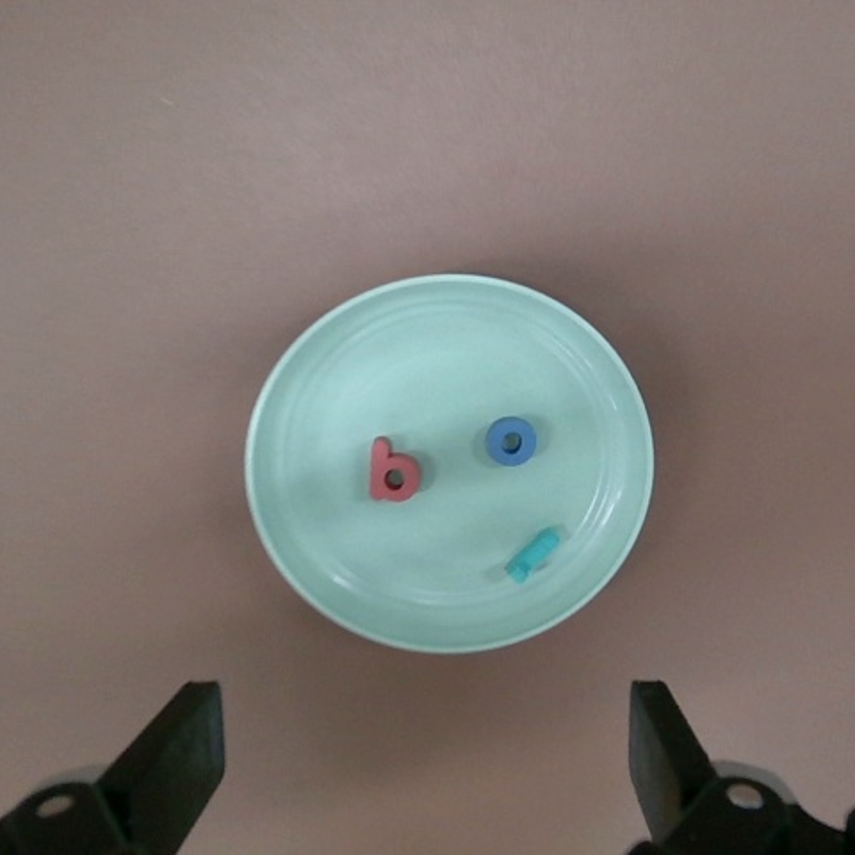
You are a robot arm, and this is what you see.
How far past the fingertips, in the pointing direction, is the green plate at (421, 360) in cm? 18.1
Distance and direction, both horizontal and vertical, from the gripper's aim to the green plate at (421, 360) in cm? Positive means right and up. [-1.5, 8.3]
